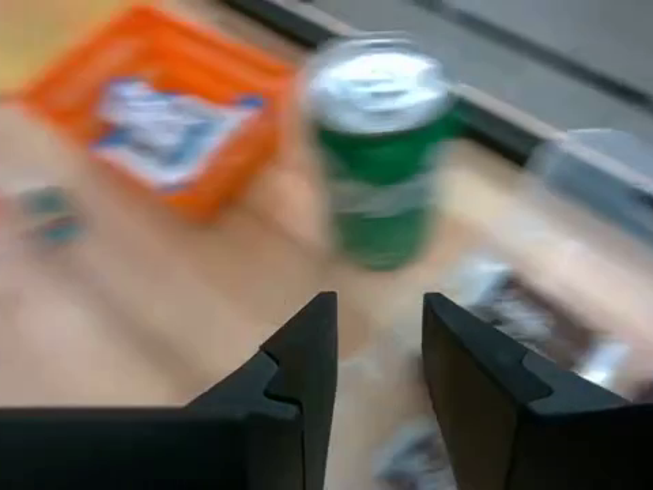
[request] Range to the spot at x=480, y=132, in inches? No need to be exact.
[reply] 11 in
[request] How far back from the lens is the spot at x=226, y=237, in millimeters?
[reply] 290 mm
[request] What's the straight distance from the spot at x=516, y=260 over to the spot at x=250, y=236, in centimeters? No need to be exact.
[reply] 16 cm
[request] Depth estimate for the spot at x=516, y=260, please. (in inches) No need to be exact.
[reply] 10 in
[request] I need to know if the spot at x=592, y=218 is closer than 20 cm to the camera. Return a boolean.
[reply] false
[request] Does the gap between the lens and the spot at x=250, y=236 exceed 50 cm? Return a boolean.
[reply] false
